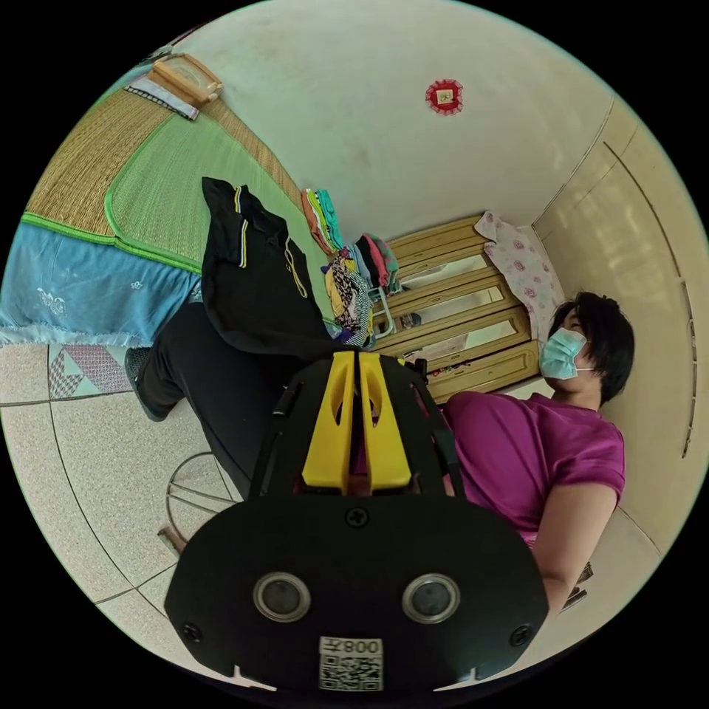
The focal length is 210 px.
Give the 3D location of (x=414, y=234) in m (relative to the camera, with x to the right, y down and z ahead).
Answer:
(0.716, -1.548, 2.237)

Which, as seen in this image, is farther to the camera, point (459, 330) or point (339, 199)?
point (459, 330)

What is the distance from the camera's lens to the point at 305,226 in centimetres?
120.2

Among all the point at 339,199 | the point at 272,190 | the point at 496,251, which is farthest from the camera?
the point at 496,251

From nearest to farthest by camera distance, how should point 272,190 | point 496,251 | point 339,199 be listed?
point 272,190
point 339,199
point 496,251

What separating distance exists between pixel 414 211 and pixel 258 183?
1.788 metres

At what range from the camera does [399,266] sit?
2.293 meters

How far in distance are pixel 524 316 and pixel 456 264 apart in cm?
101.8

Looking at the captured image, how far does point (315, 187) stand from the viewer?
132.0 centimetres

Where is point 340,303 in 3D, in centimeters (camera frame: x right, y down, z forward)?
(-10.1, -35.8, 129.4)

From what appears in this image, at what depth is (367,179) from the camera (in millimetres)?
1347

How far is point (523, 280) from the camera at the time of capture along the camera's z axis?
1808 mm

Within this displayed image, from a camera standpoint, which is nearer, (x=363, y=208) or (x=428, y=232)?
(x=363, y=208)

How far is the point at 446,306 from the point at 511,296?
0.812 metres

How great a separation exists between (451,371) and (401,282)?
3.883 feet

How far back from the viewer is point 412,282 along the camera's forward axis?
2.322 metres

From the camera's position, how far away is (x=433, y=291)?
222.7cm

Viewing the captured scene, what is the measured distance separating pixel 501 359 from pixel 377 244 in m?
1.803

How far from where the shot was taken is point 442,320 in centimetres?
222.3

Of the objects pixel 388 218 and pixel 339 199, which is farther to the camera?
pixel 388 218

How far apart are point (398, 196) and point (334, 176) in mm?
692

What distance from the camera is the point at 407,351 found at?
2326 millimetres

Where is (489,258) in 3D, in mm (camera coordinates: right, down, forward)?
(1561, -1199, 1979)
